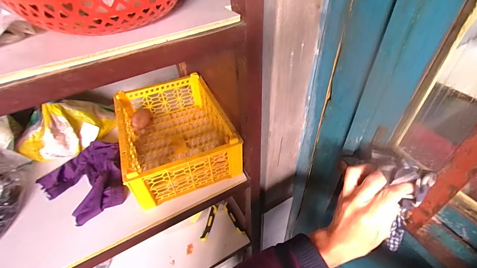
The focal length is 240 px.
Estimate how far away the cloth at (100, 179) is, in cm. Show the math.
Opposite edges: (46, 195), (118, 146)
Physical size ≈ 19.4 cm
Size in the image = √((118 - 46)² + (195 - 146)²) = 87 px
Distance from the camera = focal length × physical size / size in the image = 240 × 19.4 / 87 = 53.5 cm
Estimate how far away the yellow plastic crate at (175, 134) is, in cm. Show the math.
Opposite edges: (123, 184), (242, 139)
Physical size ≈ 30.9 cm
Size in the image = √((242 - 123)² + (184 - 139)²) = 127 px
Distance from the camera = focal length × physical size / size in the image = 240 × 30.9 / 127 = 58.4 cm
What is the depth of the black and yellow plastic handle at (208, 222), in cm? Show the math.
Opposite edges: (215, 205), (202, 241)
Physical size ≈ 13.0 cm
Size in the image = √((215 - 202)² + (241 - 205)²) = 38 px
Distance from the camera = focal length × physical size / size in the image = 240 × 13.0 / 38 = 82.1 cm
